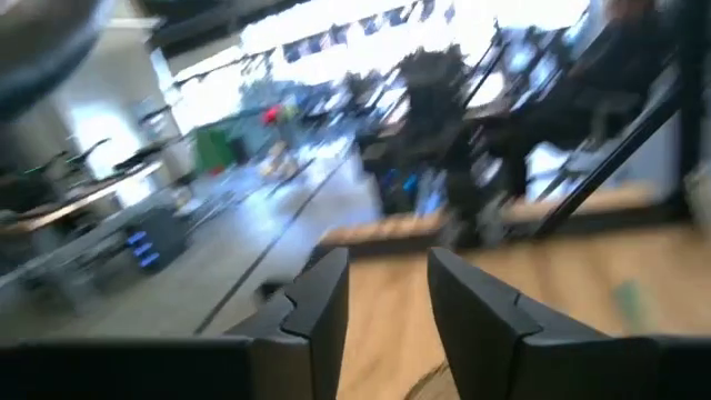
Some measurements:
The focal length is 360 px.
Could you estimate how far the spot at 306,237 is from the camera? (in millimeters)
3346 mm.
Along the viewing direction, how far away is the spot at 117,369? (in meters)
0.04 m.
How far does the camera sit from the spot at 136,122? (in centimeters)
415 cm.
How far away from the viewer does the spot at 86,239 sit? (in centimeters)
308 cm.
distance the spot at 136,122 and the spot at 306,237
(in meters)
2.58 m.
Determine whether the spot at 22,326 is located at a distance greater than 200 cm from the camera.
Yes.
